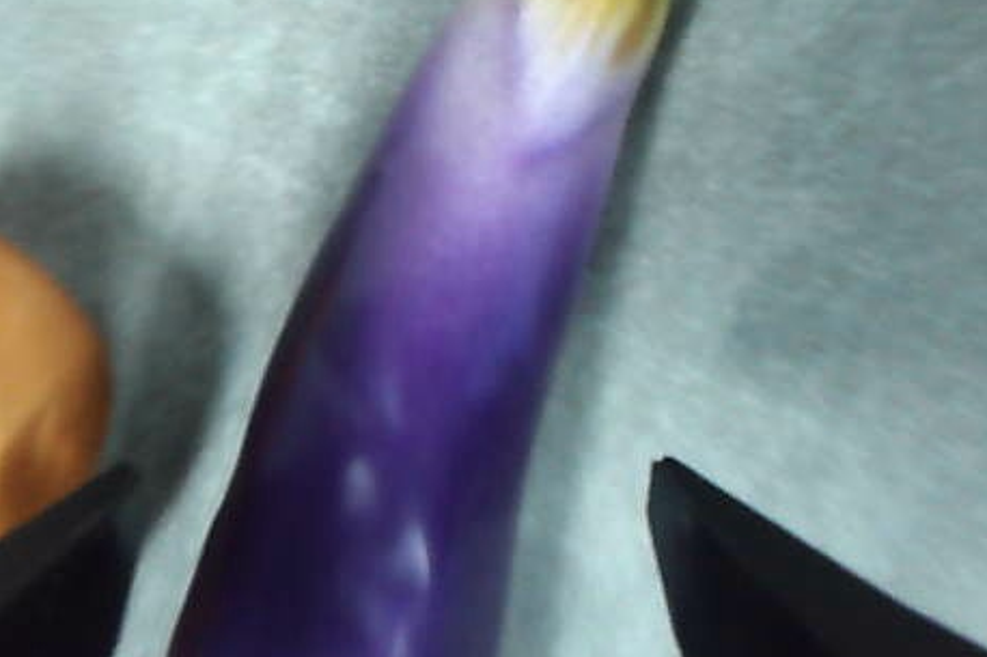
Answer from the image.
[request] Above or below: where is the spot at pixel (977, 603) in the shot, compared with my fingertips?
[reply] Below
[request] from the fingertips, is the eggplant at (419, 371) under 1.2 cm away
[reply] Nope
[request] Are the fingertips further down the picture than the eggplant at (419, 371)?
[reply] Yep
